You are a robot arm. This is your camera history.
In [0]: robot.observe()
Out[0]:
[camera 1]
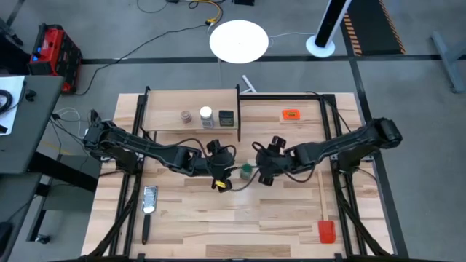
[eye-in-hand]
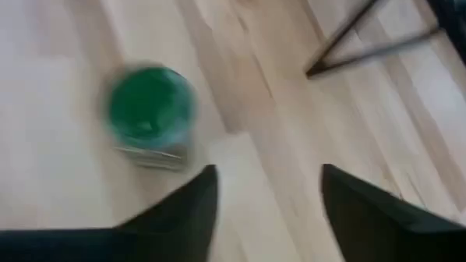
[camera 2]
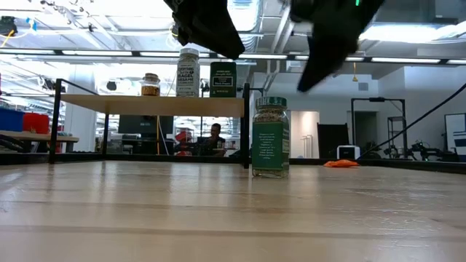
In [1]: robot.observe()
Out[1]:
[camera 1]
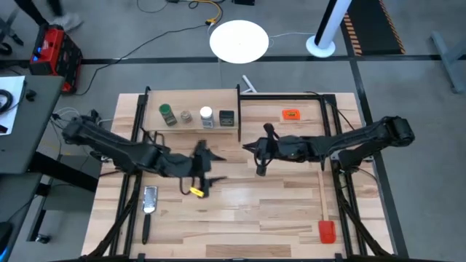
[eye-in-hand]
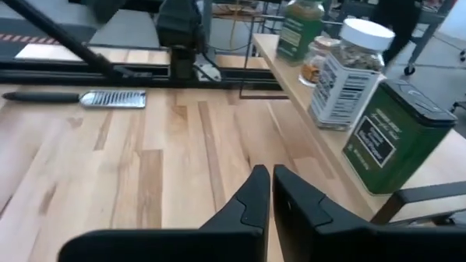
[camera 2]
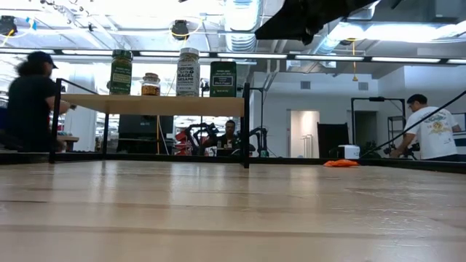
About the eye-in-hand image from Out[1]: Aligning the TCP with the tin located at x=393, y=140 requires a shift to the right.
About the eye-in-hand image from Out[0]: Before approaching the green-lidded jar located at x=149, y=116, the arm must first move 0.058 m left and 0.020 m up.
